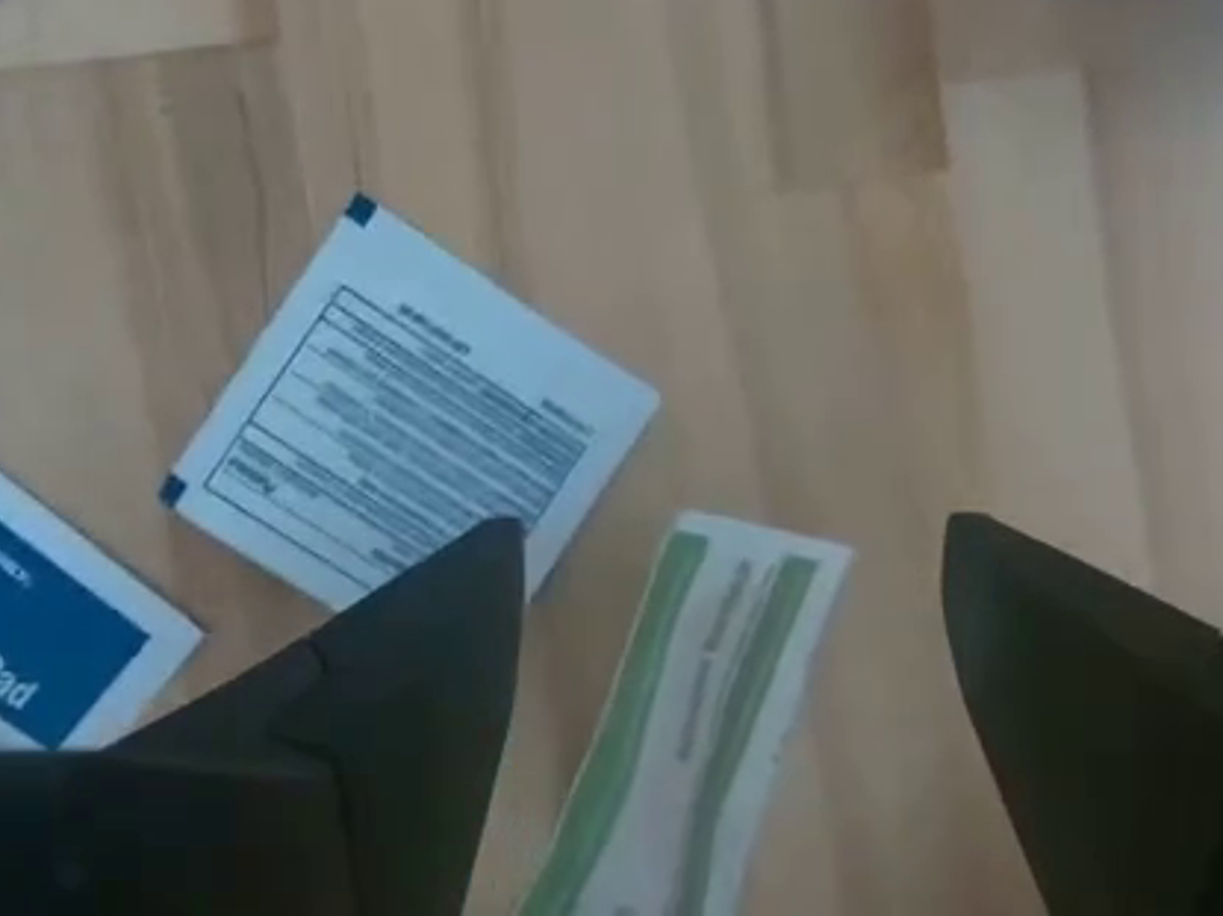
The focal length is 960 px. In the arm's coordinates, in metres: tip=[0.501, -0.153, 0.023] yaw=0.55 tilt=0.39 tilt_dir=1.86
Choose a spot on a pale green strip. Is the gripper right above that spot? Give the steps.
Pale green strip: pixel (691, 711)
Where the gripper would land: (705, 523)
Gap right in the image ≈ -0.001 m
Gap up in the image ≈ -0.027 m
Image right, in the arm's axes = (cos(yaw), sin(yaw)) = (cos(0.55), sin(0.55)) = (0.853, 0.523)
Image up, in the arm's axes = (-sin(yaw), cos(yaw)) = (-0.523, 0.853)
Move = gap right × image right + gap up × image up = -0.001 × (0.853, 0.523) + (-0.027) × (-0.523, 0.853) = (0.013, -0.024) m
Goal = tip + move = (0.501, -0.153) + (0.013, -0.024) = (0.514, -0.177) m
Distance to move = √(0.013² + (-0.024)²) = 0.027 m
Lined up (within 0.02 m)? 0.027 ≥ 0.02, so no
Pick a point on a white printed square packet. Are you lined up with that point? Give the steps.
White printed square packet: pixel (416, 446)
Where the gripper would land: (705, 523)
Gap right in the image ≈ -0.040 m
Gap up in the image ≈ 0.012 m
Image right, in the arm's axes = (cos(yaw), sin(yaw)) = (cos(0.55), sin(0.55)) = (0.853, 0.523)
Image up, in the arm's axes = (-sin(yaw), cos(yaw)) = (-0.523, 0.853)
Move = gap right × image right + gap up × image up = -0.040 × (0.853, 0.523) + 0.012 × (-0.523, 0.853) = (-0.040, -0.011) m
Goal = tip + move = (0.501, -0.153) + (-0.040, -0.011) = (0.461, -0.164) m
Distance to move = √((-0.040)² + (-0.011)²) = 0.041 m
Lined up (within 0.02 m)? 0.041 ≥ 0.02, so no
